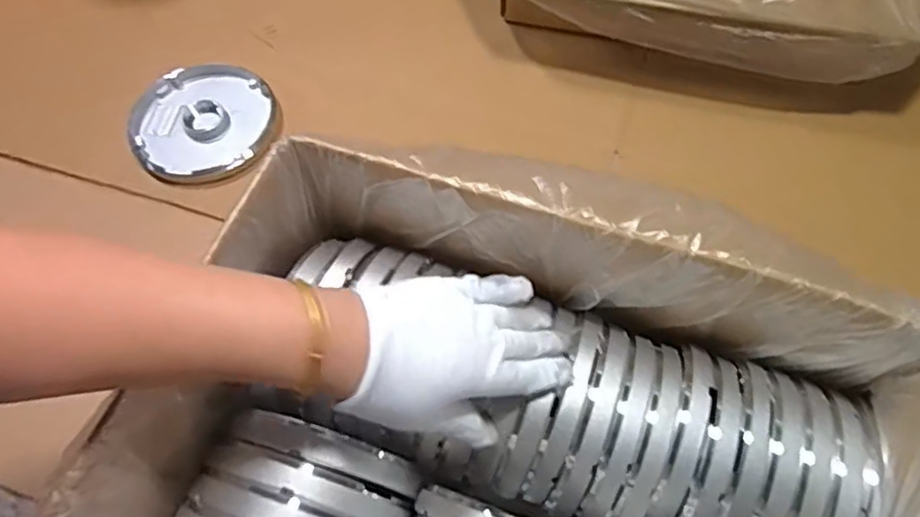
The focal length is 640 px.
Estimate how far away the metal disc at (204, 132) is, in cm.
65.0
